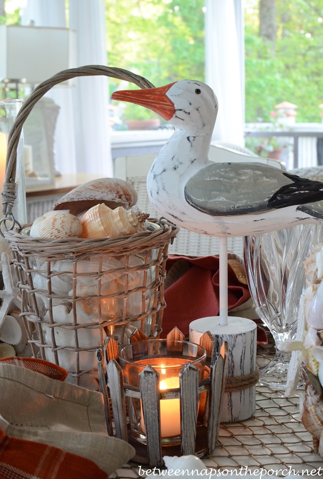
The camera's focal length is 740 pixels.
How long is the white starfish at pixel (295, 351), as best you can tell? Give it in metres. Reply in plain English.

It's 0.097 meters long.

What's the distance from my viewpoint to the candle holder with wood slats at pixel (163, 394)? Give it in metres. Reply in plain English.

Maybe 0.679 meters.

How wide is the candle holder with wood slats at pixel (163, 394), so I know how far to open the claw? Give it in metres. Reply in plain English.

Around 0.135 meters, I'd say.

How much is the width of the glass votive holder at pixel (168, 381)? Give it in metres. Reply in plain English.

roughly 0.073 meters

